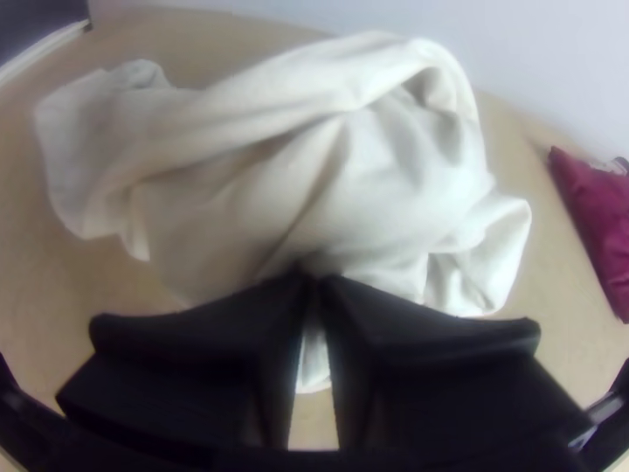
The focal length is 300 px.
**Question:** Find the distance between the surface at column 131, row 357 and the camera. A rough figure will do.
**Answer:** 4 cm.

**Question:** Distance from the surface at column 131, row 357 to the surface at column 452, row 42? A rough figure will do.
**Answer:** 57 cm.

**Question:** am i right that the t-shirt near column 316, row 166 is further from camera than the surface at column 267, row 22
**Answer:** No.

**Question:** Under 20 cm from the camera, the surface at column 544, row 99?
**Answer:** No.

